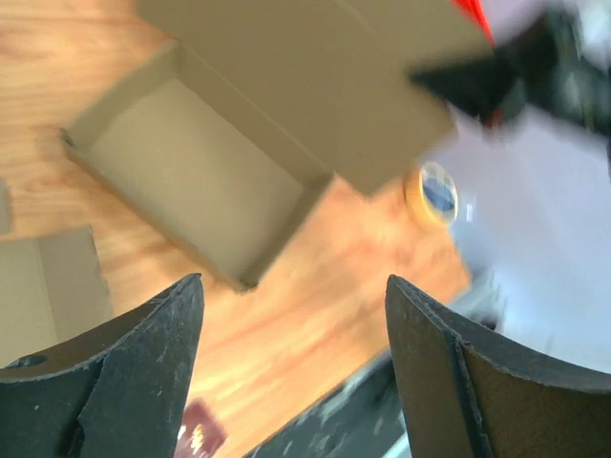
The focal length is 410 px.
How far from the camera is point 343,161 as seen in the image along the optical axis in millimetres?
498

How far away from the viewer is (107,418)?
72mm

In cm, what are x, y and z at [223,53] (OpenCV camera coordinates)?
(-9.5, -20.3, 47.7)

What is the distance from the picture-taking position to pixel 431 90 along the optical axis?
377mm

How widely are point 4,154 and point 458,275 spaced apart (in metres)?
0.75

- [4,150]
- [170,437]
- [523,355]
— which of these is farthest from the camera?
[4,150]

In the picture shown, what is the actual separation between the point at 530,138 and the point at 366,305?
430 mm

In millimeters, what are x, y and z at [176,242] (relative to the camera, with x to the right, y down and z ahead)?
(-157, 17, 497)

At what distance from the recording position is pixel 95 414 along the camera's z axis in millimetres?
68

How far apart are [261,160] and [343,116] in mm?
200

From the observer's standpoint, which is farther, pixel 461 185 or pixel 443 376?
pixel 461 185

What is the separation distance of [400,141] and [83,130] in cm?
35.1

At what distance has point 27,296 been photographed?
403mm

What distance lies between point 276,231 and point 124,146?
0.23 m

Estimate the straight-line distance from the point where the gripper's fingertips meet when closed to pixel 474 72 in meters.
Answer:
0.29

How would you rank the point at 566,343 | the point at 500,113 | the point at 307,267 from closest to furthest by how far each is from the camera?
the point at 500,113 < the point at 307,267 < the point at 566,343

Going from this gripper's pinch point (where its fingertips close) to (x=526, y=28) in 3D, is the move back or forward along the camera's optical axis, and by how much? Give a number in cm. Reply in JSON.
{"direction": "forward", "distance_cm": 18.4}

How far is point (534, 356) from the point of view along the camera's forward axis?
0.08 m

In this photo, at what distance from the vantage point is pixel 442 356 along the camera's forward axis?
9.2 centimetres

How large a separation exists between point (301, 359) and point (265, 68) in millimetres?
371

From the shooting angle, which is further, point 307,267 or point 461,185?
point 461,185

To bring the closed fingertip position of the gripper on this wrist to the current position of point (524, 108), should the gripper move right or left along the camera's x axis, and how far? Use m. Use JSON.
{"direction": "right", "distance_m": 0.180}

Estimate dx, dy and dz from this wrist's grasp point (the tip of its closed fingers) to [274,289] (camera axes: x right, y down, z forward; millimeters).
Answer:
(-39, 64, 418)

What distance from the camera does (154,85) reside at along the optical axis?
0.54 meters

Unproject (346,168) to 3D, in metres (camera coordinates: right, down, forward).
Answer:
(0.049, -0.073, 0.502)

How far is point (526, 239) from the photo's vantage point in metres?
0.80
